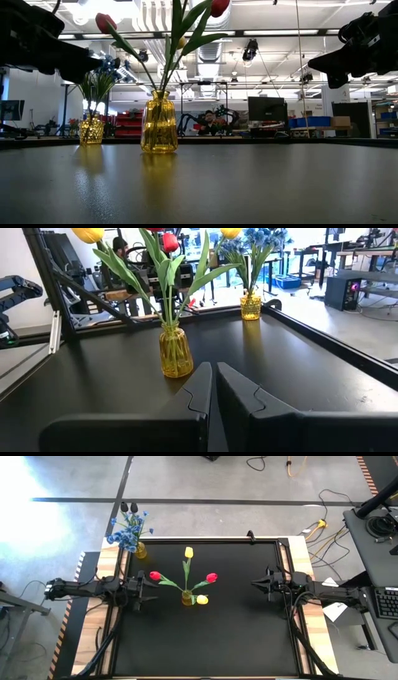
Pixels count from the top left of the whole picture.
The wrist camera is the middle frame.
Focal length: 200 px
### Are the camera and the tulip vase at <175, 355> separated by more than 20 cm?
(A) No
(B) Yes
(B)

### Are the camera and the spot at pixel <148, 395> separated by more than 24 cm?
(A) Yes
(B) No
(A)

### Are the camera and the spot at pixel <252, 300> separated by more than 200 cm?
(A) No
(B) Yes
(A)

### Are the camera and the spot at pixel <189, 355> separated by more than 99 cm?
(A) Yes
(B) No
(B)

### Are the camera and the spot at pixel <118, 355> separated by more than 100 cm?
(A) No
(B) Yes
(A)

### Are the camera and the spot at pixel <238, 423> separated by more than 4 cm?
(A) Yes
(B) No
(A)

